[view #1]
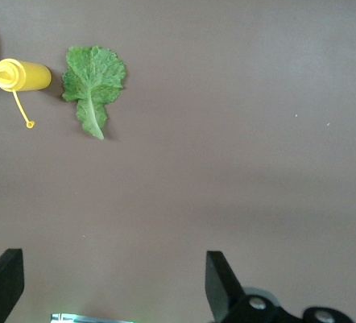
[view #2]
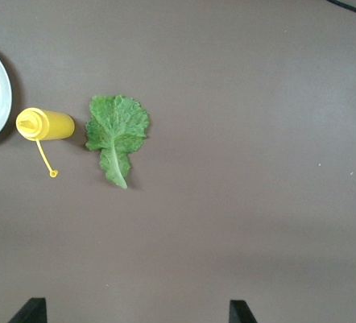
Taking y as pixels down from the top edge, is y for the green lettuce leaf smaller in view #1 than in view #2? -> yes
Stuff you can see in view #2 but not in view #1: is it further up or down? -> up
